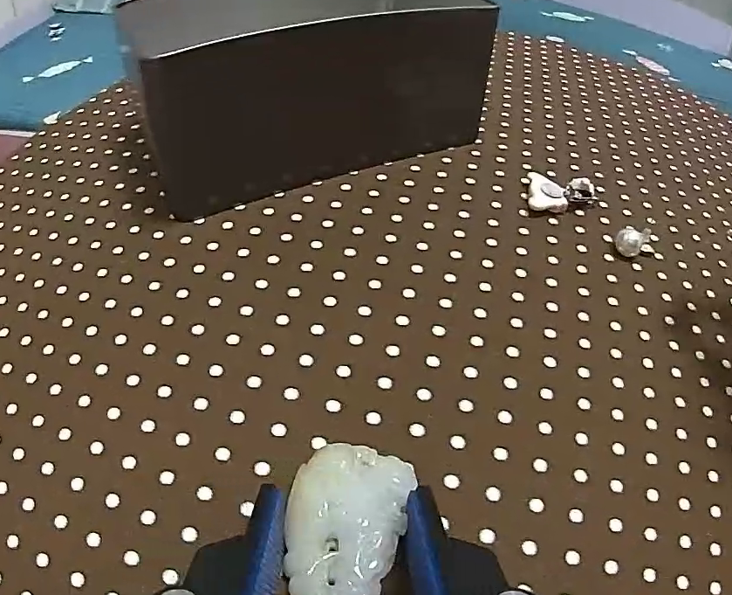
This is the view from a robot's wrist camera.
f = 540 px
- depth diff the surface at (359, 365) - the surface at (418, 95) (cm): -5.3
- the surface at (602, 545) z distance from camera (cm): 11.9
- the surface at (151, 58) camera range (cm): 14.6
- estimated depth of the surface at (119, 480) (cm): 12.5
